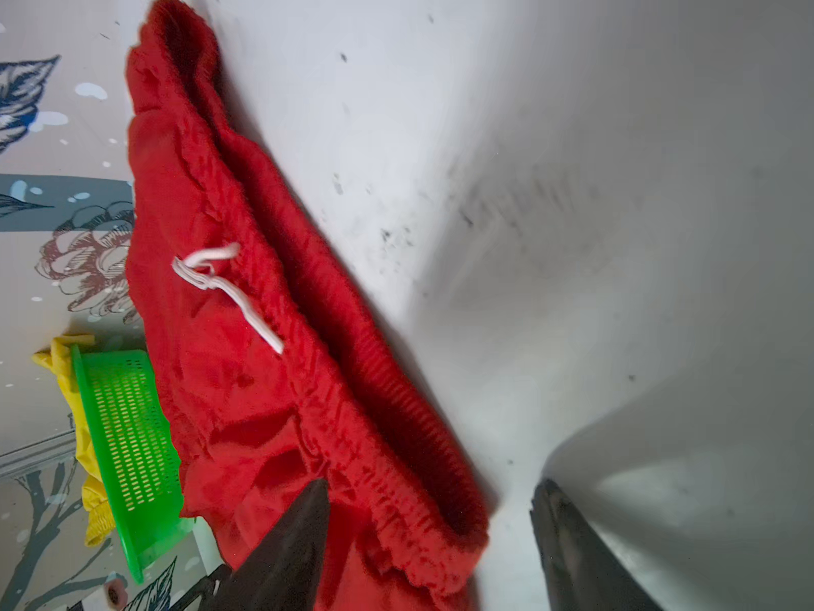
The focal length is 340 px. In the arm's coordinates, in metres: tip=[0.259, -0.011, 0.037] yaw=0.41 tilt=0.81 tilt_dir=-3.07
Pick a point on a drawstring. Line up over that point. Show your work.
Drawstring: at (204, 281)
Going straight down, the gripper lands at: (483, 451)
Gap right in the image ≈ -0.159 m
Gap up in the image ≈ 0.038 m
Image right, in the arm's axes = (cos(yaw), sin(yaw)) = (cos(0.41), sin(0.41)) = (0.917, 0.399)
Image up, in the arm's axes = (-sin(yaw), cos(yaw)) = (-0.399, 0.917)
Move = gap right * image right + gap up * image up = -0.159 * (0.917, 0.399) + 0.038 * (-0.399, 0.917) = (-0.161, -0.029) m
Goal = tip + move = (0.259, -0.011) + (-0.161, -0.029) = (0.098, -0.040) m
Length of the move = sqrt((-0.161)^2 + (-0.029)^2) = 0.164 m
Lined up before moving (within 0.02 m)? 0.164 >= 0.02, so no
